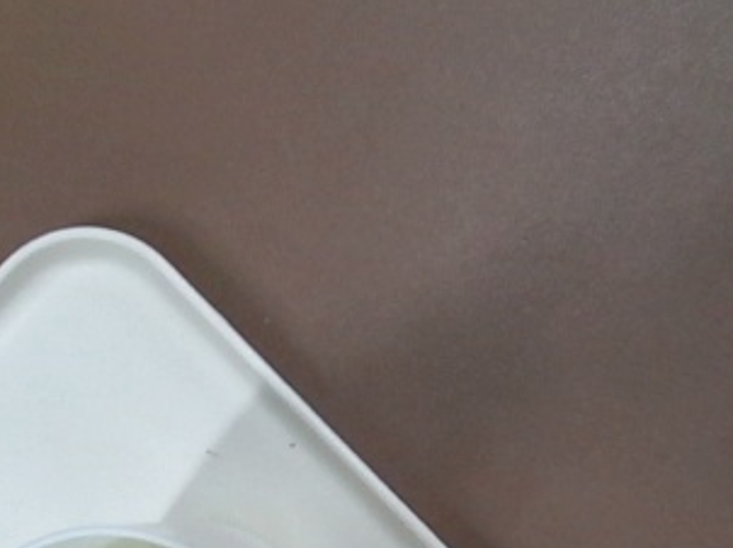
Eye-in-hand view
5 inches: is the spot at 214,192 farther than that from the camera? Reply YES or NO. YES
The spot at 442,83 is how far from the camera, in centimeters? around 27.4 centimeters
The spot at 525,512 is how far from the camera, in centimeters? around 25.8 centimeters
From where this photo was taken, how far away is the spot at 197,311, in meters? around 0.263 meters
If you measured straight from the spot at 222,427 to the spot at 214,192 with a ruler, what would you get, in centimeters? around 6.8 centimeters
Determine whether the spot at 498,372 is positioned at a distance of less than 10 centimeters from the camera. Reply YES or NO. NO
